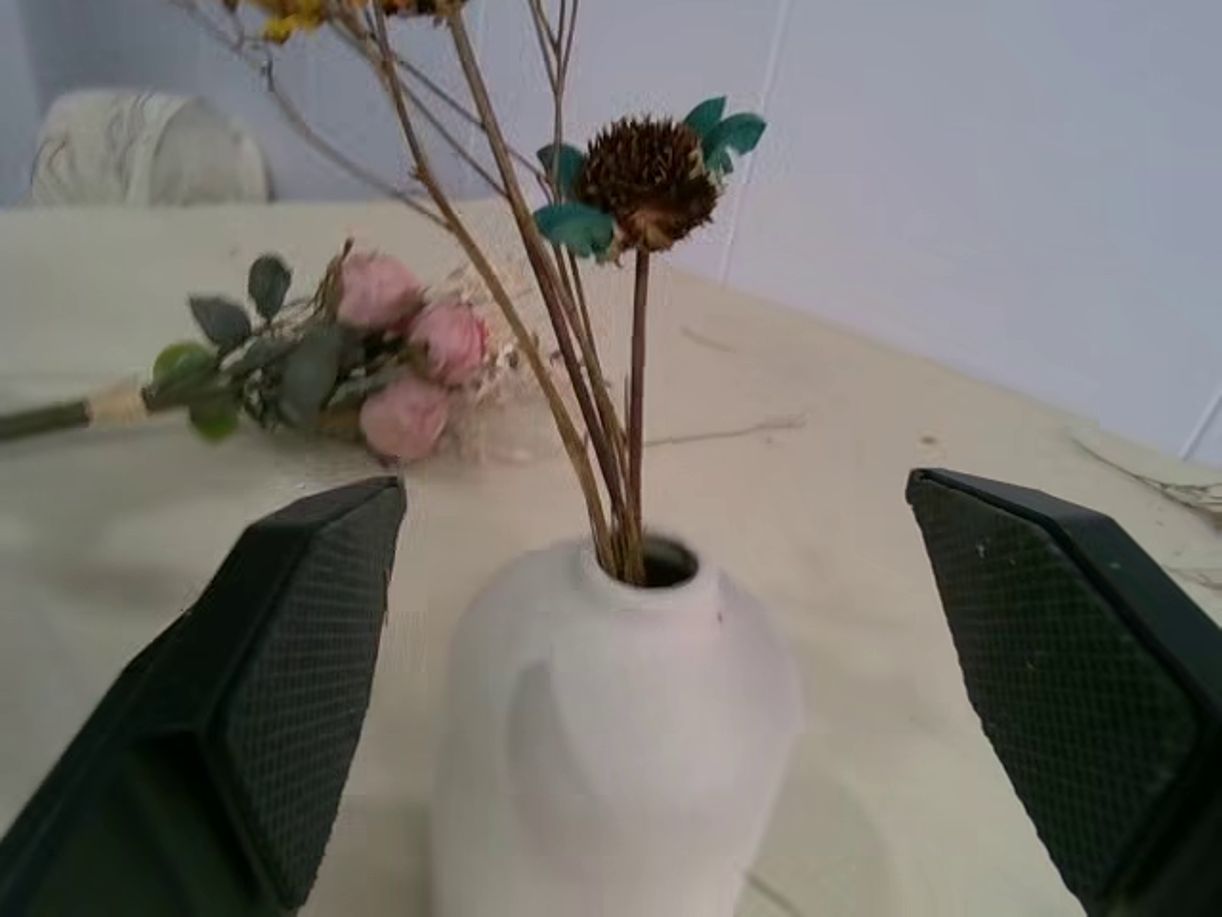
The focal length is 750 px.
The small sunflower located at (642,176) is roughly 2.3 cm across.
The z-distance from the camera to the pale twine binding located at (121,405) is 30.1 cm.
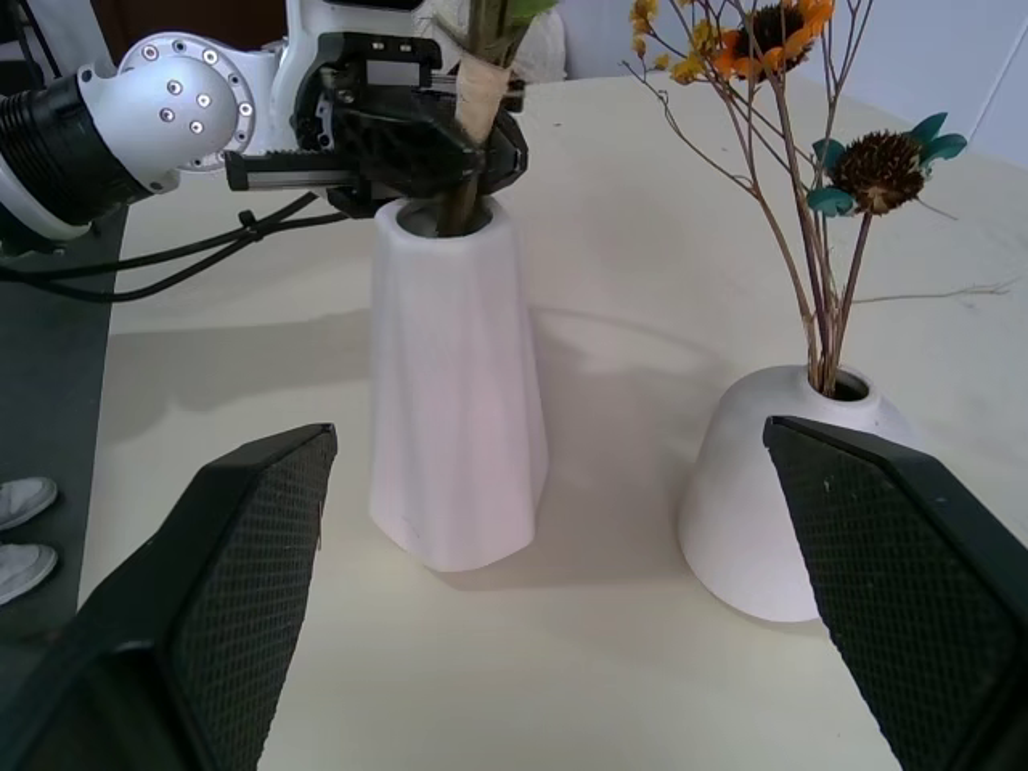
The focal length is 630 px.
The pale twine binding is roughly 1.1 cm across.
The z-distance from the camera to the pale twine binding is 14.7 cm.
